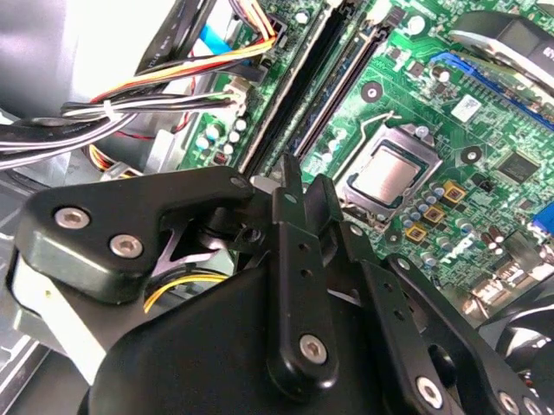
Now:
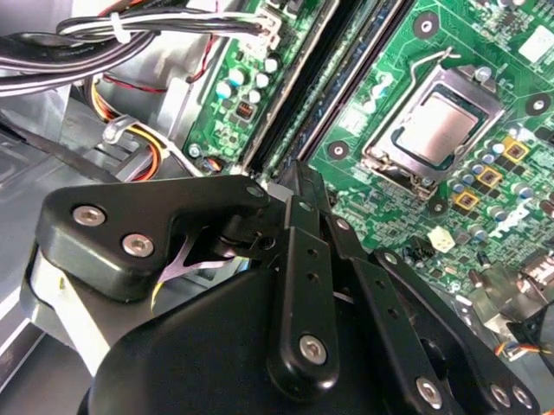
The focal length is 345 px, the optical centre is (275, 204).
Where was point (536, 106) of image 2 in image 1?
[470, 157]
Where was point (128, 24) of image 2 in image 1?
[117, 109]
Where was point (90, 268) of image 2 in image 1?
moved
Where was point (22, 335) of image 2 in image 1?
[33, 354]
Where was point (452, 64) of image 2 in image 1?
[395, 123]
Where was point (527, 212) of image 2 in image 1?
[471, 242]
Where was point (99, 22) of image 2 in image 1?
[94, 108]
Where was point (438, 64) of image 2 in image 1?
[383, 123]
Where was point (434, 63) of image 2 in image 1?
[380, 122]
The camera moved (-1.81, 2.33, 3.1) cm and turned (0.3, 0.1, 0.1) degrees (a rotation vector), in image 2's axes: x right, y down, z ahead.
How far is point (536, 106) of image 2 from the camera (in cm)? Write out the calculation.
Same point in image 1: (470, 157)
Lens distortion: small
With the camera's turn undone = (470, 157) rotated by (-0.3, -0.1, -0.1) degrees = (469, 159)
Parallax in x = 469 - 536 = -67 px
Pixels from centre = 469 - 275 = 194 px
Depth = (focal length * move right - pixels from centre * move ahead) / parallax = (345 * (-1.81) - 194 * 3.1) / (-67) = (-624.45 - 601.4) / (-67) = -1225.85 / (-67) = 18.3 cm
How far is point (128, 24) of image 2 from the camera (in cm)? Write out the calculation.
Same point in image 1: (117, 109)
Lens distortion: small
With the camera's turn undone = (117, 109) rotated by (-0.3, -0.1, -0.1) degrees = (116, 111)
Parallax in y = 111 - 24 = 87 px
Pixels from centre = 111 - 204 = -93 px
Depth = (focal length * move down - pixels from centre * move ahead) / parallax = (345 * 2.33 - (-93) * 3.1) / 87 = (803.85 - (-288.3)) / 87 = 1092.15 / 87 = 12.6 cm
